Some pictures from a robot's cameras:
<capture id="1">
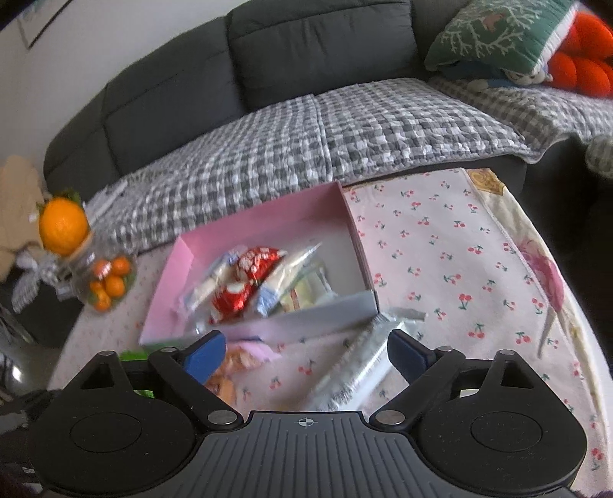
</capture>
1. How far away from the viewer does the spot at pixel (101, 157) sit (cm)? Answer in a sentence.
The photo places the spot at pixel (101, 157) at a depth of 86.5 centimetres.
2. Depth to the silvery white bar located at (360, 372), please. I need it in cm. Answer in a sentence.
The distance between the lens and the silvery white bar located at (360, 372) is 19.2 centimetres.
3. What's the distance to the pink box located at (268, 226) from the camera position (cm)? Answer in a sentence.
From the viewpoint of this photo, the pink box located at (268, 226) is 39.8 centimetres away.
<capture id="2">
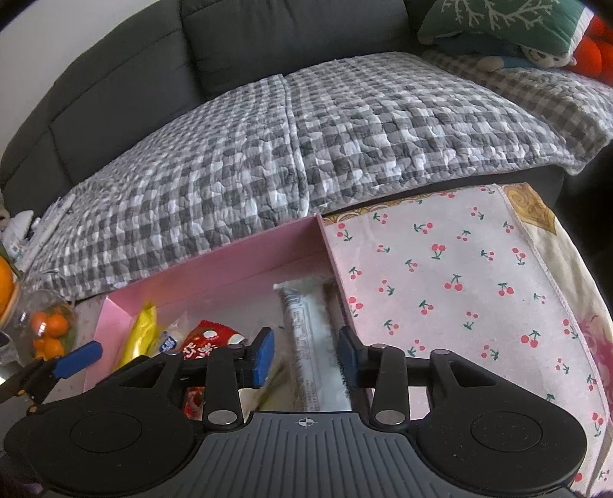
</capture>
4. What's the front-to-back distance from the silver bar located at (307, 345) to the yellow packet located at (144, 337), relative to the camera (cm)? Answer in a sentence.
Seen from the camera, the yellow packet located at (144, 337) lies further off than the silver bar located at (307, 345) by about 5.9 centimetres.
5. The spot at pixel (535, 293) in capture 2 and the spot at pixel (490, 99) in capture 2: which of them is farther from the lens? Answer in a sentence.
Between the spot at pixel (490, 99) in capture 2 and the spot at pixel (535, 293) in capture 2, the one that lies farther from the camera is the spot at pixel (490, 99) in capture 2.
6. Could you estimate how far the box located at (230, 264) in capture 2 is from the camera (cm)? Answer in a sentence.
The depth of the box located at (230, 264) in capture 2 is 25.3 centimetres.
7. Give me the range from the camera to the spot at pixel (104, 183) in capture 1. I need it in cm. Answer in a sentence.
Measured from the camera, the spot at pixel (104, 183) in capture 1 is 90.3 centimetres away.
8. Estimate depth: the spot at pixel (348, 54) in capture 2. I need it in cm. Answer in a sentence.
The depth at the spot at pixel (348, 54) in capture 2 is 52.5 centimetres.
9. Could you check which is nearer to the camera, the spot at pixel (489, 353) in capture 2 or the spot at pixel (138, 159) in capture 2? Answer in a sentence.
Checking the spot at pixel (489, 353) in capture 2 against the spot at pixel (138, 159) in capture 2, the one with less depth is the spot at pixel (489, 353) in capture 2.
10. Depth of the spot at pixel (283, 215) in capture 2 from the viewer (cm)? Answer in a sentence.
In camera coordinates, the spot at pixel (283, 215) in capture 2 has a depth of 26.3 centimetres.
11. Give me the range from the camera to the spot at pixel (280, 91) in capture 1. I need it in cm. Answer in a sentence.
The depth of the spot at pixel (280, 91) in capture 1 is 72.0 centimetres.
